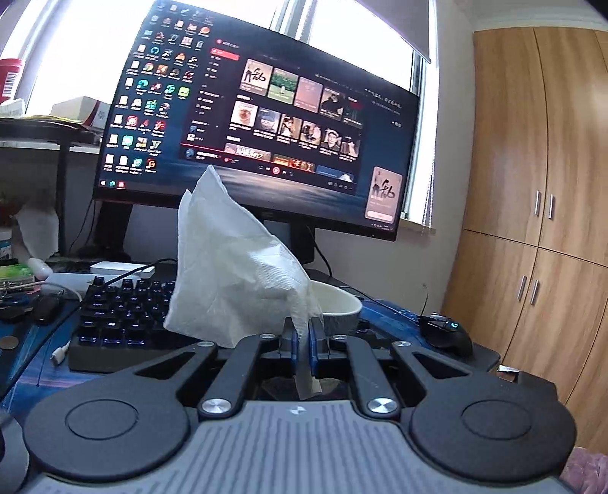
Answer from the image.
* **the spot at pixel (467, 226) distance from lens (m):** 1.223
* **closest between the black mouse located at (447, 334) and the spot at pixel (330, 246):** black mouse located at (447, 334)
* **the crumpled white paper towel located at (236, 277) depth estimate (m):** 0.139
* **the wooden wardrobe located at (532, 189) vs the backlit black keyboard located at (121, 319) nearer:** backlit black keyboard
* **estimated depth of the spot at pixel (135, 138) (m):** 0.337
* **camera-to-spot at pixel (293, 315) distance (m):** 0.131
